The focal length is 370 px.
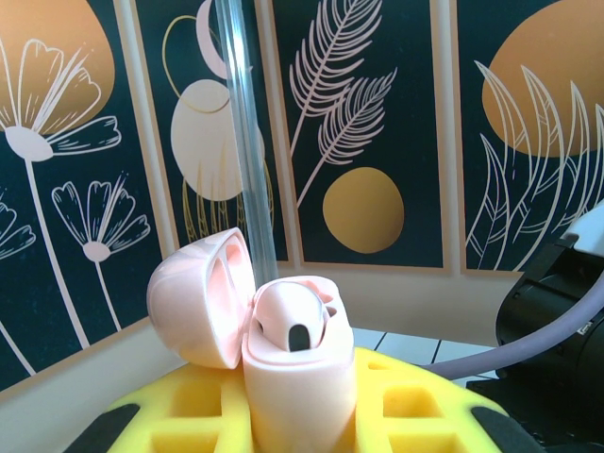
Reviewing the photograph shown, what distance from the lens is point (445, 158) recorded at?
67.1 centimetres

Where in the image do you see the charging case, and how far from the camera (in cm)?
(300, 378), 6.0 cm

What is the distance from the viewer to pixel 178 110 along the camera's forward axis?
0.70m

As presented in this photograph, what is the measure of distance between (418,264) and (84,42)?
2.235 ft

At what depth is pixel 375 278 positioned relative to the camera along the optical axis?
31.16 inches

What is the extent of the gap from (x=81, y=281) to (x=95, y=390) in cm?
16.8

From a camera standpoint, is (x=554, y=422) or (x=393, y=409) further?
(x=554, y=422)

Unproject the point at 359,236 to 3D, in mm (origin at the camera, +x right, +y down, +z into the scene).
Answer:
(125, 16, 790)

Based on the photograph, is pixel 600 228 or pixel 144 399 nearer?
pixel 144 399

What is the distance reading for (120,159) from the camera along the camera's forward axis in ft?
1.96

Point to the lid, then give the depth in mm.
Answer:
(199, 297), 65 mm

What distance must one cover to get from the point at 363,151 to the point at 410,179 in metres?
0.11

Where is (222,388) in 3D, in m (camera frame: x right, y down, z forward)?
(-0.015, 0.030, 0.069)

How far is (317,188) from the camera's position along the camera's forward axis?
2.667ft

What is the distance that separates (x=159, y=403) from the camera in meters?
0.07

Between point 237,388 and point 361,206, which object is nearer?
point 237,388

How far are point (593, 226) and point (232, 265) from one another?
0.20 m

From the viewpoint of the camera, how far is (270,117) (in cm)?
82.7

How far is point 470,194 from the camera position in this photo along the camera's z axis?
66.4 cm
